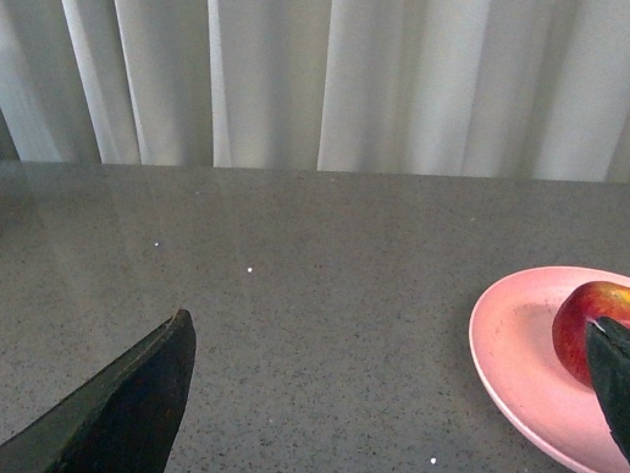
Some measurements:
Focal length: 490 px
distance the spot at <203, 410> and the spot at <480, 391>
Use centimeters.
21.3 cm
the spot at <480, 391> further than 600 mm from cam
No
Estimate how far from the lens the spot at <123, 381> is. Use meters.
0.079 m
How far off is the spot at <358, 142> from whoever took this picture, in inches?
27.3 in
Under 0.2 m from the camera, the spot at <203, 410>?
No
